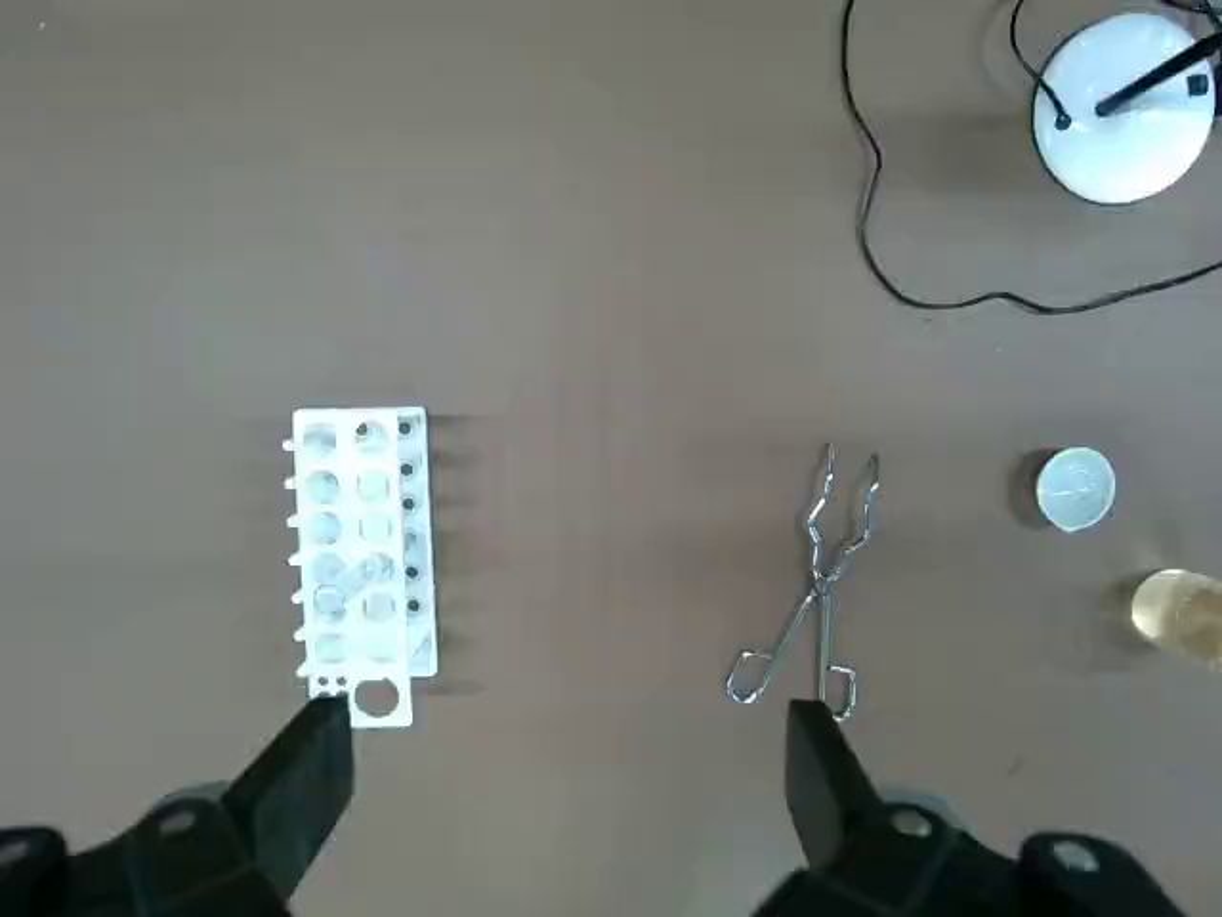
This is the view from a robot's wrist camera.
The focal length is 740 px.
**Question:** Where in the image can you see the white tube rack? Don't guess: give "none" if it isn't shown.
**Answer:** (365,539)

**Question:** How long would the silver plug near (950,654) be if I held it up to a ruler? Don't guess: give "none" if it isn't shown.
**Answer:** none

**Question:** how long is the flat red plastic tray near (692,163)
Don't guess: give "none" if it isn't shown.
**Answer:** none

